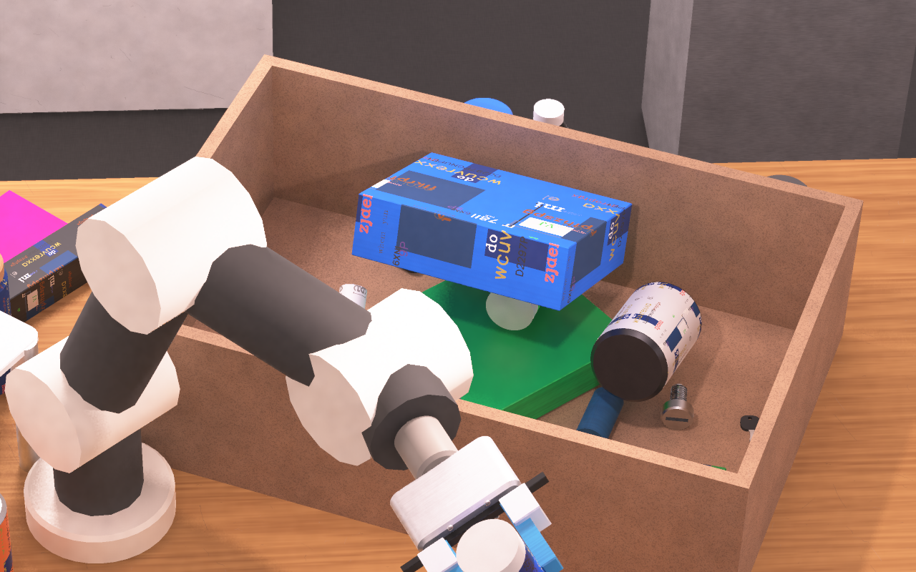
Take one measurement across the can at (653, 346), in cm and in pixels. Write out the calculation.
Actual span: about 7.2 cm
Opposite edges: (613, 318), (678, 364)
Apparent span = sqrt((678 - 613)^2 + (364 - 318)^2) = 80 px
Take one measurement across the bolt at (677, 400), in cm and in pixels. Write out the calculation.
Actual span: about 4.4 cm
Opposite edges: (677, 384), (677, 429)
Apparent span = 429 - 384 = 45 px
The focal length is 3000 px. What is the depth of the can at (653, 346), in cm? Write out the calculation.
Depth = focal length * actual span / apparent span = 3000 * 7.2 / 80 = 270.0 cm
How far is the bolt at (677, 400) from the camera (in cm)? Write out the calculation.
Depth = focal length * actual span / apparent span = 3000 * 4.4 / 45 = 293.3 cm
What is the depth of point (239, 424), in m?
2.666
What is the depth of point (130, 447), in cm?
260.9
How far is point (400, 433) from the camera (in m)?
2.343
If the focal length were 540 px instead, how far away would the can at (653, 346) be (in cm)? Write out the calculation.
Depth = focal length * actual span / apparent span = 540 * 7.2 / 80 = 48.6 cm
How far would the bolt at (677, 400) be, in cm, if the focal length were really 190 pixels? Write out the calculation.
Depth = focal length * actual span / apparent span = 190 * 4.4 / 45 = 18.6 cm
